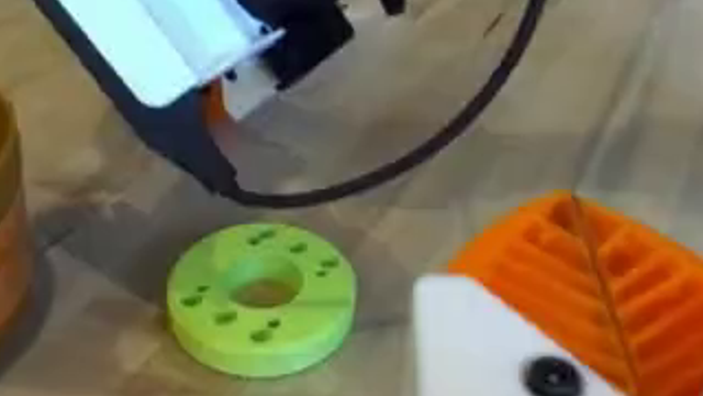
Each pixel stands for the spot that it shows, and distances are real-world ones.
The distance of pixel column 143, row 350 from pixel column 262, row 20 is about 16.0 cm.
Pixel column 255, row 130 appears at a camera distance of 52.4 cm.
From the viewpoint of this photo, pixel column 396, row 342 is 38.6 cm away.
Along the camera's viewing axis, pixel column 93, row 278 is 40.8 cm out.
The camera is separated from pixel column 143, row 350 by 37.2 cm.
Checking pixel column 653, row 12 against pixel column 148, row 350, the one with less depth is pixel column 148, row 350.
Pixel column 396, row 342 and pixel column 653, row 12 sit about 48.9 cm from each other.
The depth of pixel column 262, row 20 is 33.6 cm.
